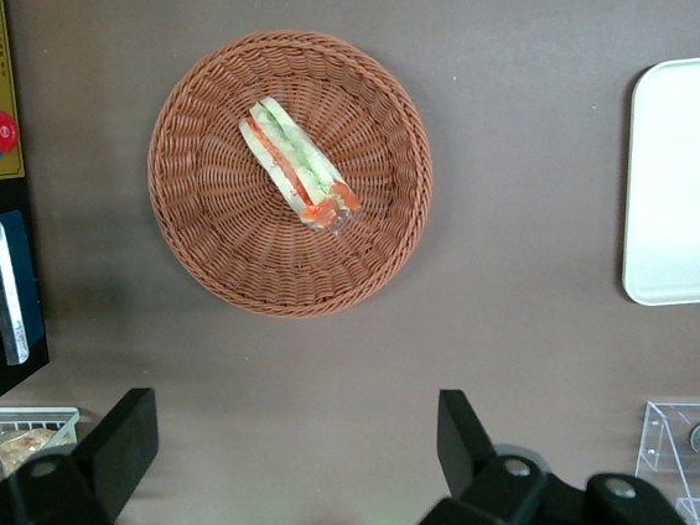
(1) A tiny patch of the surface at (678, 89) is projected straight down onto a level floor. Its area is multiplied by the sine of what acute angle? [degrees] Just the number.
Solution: 88
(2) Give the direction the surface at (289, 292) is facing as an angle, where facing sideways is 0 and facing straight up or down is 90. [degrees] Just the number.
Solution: 34
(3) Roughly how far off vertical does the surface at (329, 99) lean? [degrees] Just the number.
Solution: 83
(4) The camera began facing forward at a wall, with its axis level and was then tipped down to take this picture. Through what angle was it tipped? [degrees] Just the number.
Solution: 73
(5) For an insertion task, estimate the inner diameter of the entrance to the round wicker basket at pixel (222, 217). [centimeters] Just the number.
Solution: 27.3
